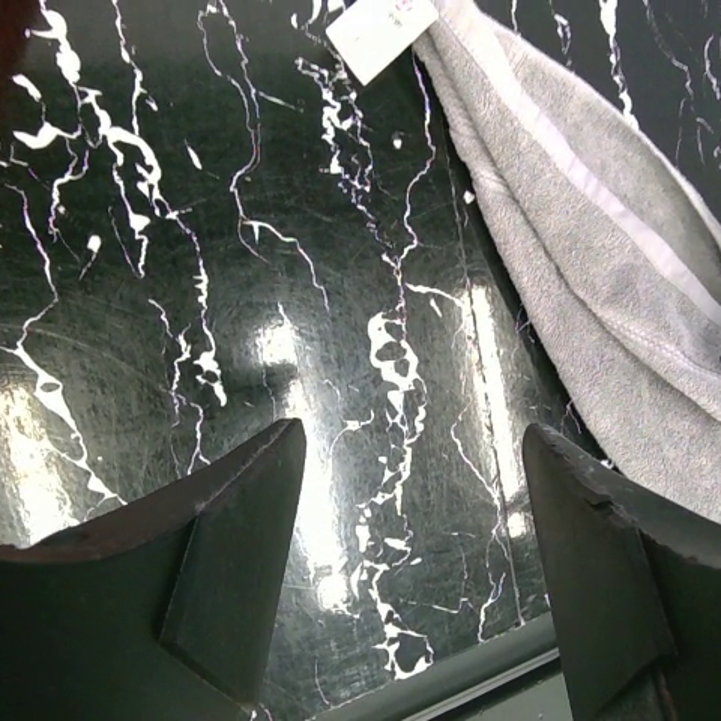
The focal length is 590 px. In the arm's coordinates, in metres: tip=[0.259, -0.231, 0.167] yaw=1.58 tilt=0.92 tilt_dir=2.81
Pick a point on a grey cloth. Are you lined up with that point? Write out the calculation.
Grey cloth: pixel (637, 289)
Spot straight below the gripper: (291, 397)
Error right in the image ~ 0.193 m
Error up in the image ~ 0.061 m
Image right, in the arm's axes = (cos(yaw), sin(yaw)) = (cos(1.58), sin(1.58)) = (-0.009, 1.000)
Image up, in the arm's axes = (-sin(yaw), cos(yaw)) = (-1.000, -0.009)
Move = error right * image right + error up * image up = 0.193 * (-0.009, 1.000) + 0.061 * (-1.000, -0.009) = (-0.063, 0.192) m
Target = tip + move = (0.259, -0.231) + (-0.063, 0.192) = (0.196, -0.039) m
Distance to move = sqrt((-0.063)**2 + 0.192**2) = 0.202 m
Lined up (within 0.02 m)? 0.202 >= 0.02, so no
